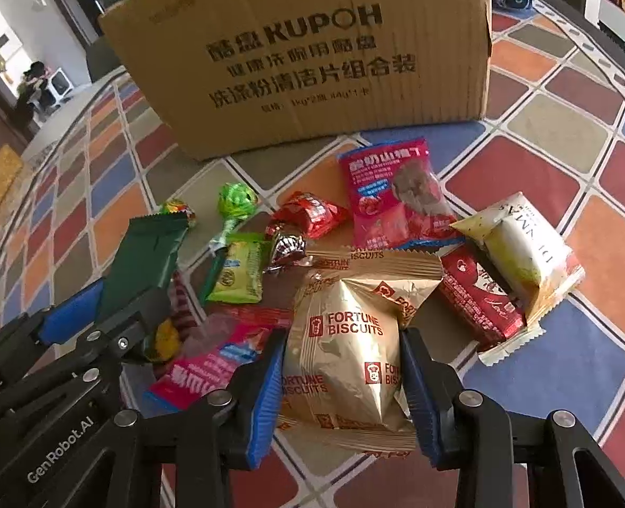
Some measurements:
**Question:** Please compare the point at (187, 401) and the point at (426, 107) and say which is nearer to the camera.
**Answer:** the point at (187, 401)

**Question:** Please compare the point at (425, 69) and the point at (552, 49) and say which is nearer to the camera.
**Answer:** the point at (425, 69)

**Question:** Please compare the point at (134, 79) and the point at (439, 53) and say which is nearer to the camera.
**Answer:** the point at (439, 53)

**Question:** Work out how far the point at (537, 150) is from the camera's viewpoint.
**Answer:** 16.6 cm

